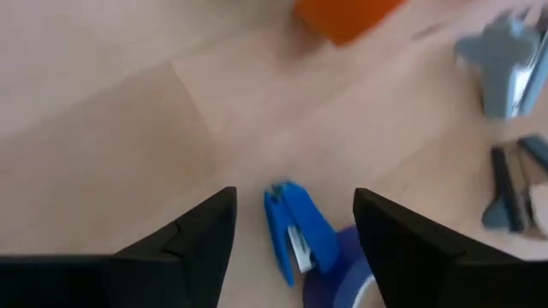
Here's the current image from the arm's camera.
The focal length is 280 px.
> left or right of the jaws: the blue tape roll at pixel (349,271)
right
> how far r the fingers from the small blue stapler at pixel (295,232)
about 0.012 m
